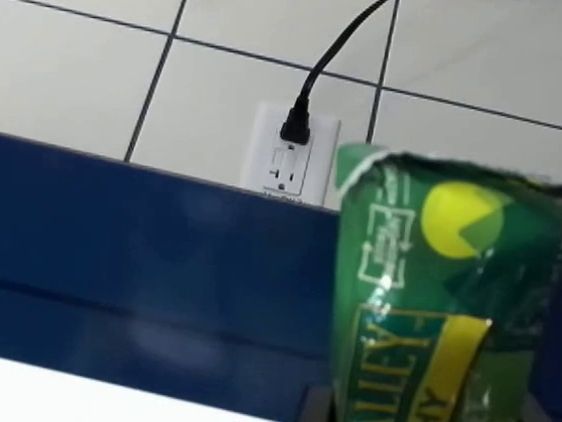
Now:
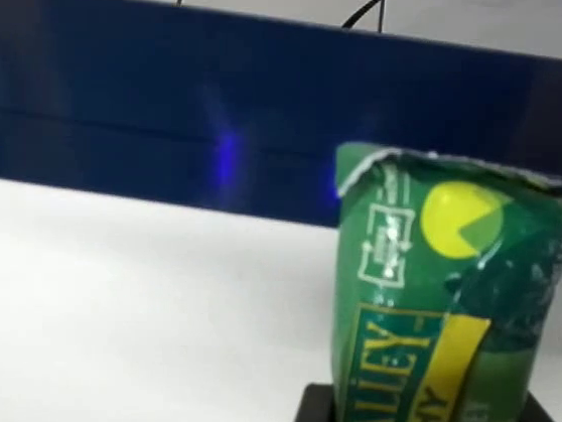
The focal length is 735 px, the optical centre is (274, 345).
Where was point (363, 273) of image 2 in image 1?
moved
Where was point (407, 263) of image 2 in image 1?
moved
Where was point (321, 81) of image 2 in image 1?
[268, 262]
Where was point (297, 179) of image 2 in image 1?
[234, 367]
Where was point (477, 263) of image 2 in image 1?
moved
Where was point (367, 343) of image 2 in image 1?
moved
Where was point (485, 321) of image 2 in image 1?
moved
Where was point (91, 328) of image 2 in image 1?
out of view
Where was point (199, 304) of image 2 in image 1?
out of view
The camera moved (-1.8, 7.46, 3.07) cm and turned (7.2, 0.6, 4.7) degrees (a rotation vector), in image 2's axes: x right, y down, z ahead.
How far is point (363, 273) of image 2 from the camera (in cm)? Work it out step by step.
In image 1: it moved, so can't triangulate
Depth ≈ 13.0 cm
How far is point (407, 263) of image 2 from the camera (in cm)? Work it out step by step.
In image 1: it moved, so can't triangulate
Depth ≈ 12.7 cm
